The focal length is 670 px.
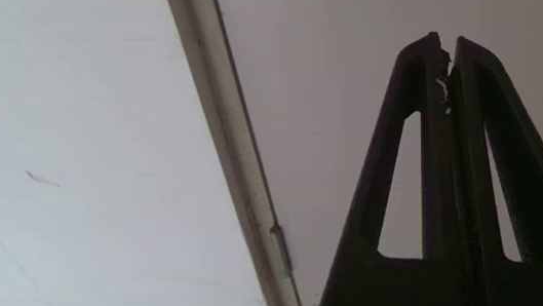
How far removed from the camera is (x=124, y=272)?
0.966 m

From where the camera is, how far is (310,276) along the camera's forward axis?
3.146 ft

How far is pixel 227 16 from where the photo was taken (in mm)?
653

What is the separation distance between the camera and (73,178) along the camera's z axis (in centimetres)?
82.6

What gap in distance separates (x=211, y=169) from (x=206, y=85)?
4.33 inches

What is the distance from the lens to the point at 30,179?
2.767 feet

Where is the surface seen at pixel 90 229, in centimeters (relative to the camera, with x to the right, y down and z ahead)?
(-22.0, 9.2, 89.9)

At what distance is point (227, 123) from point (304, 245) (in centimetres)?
23.5

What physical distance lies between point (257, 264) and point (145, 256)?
146 millimetres

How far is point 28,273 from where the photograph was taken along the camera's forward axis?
39.51 inches

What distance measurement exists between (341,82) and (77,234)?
1.396 ft

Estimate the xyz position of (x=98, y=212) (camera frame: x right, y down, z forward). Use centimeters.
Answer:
(-20.6, 6.8, 87.1)

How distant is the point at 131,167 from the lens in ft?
2.612

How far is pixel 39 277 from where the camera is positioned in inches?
39.69

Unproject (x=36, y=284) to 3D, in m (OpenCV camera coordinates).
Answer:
(-0.321, 0.180, 1.024)

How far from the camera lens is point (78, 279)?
3.272 ft
